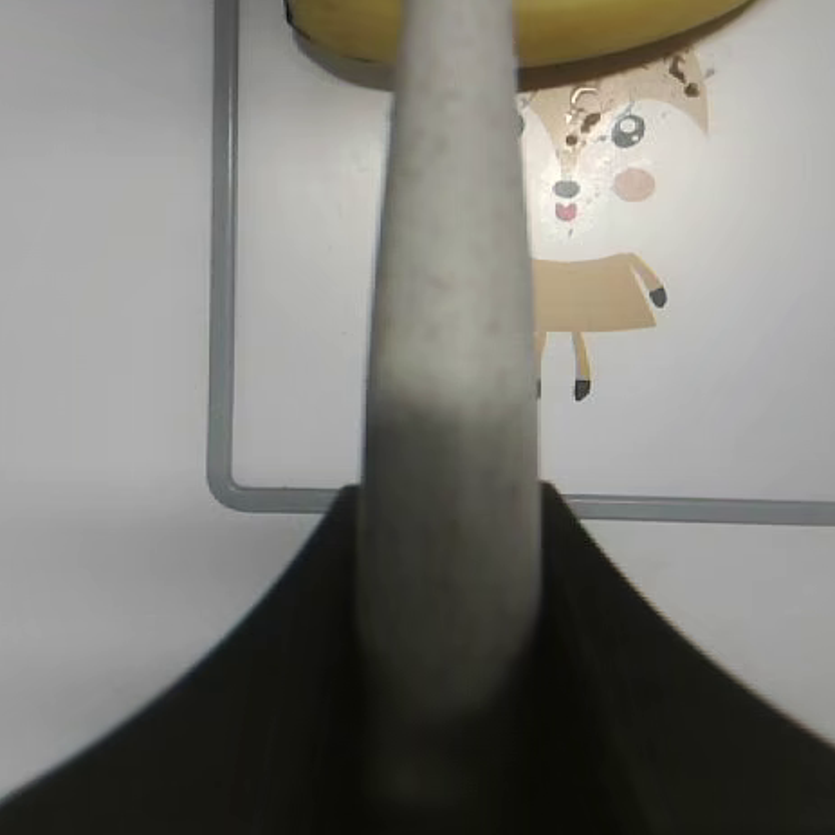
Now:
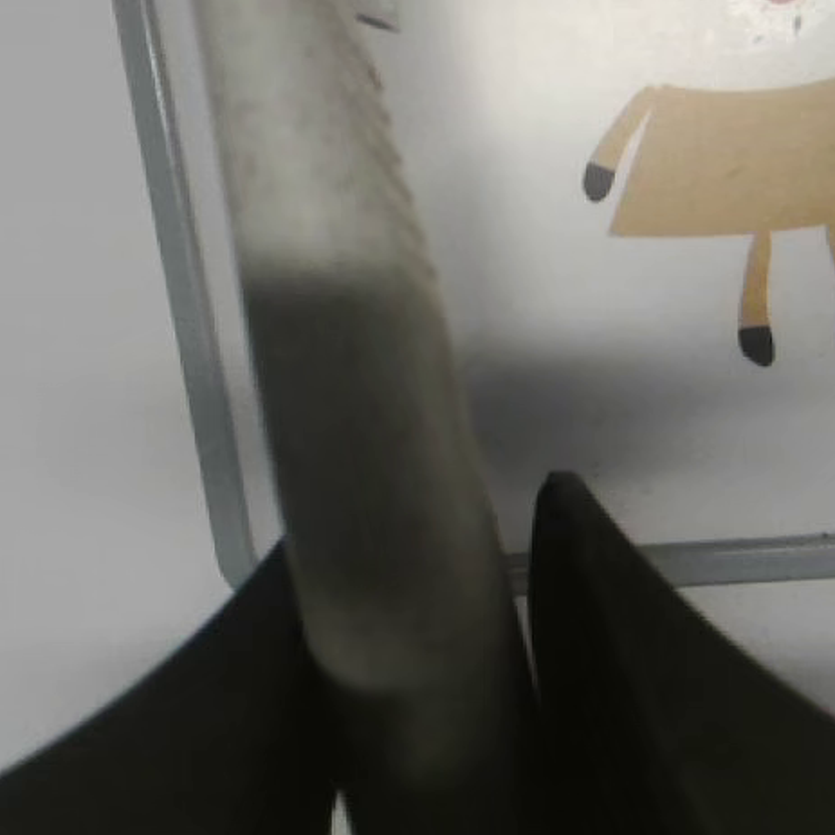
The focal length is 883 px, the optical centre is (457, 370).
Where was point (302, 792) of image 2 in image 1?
on the gripper
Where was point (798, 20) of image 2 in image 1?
[570, 231]
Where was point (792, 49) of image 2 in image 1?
[566, 244]
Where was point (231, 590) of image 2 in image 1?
[204, 498]
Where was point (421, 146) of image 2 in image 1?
[374, 254]
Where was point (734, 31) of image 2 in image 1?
[541, 230]
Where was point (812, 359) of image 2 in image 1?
[559, 399]
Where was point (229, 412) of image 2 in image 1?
[231, 385]
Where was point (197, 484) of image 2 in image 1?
[197, 428]
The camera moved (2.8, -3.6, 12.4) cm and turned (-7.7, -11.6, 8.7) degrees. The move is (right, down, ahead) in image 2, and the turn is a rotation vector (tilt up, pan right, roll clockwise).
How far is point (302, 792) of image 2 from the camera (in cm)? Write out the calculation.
In image 1: it moves with the camera, so can't triangulate
Depth by eye: about 7.8 cm
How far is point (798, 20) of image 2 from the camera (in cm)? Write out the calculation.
In image 1: (570, 231)
Lens distortion: small
Without the rotation = (570, 231) rotated by (7.7, 11.6, -8.7) degrees = (732, 65)
Parallax in x = 732 - 798 = -66 px
Pixels from centre = 732 - 457 = 275 px
Depth = (focal length * move right - pixels from centre * move ahead) / parallax = (883 * 2.8 - 275 * 12.4) / (-66) = (2472.4 - 3410) / (-66) = -937.6 / (-66) = 14.2 cm
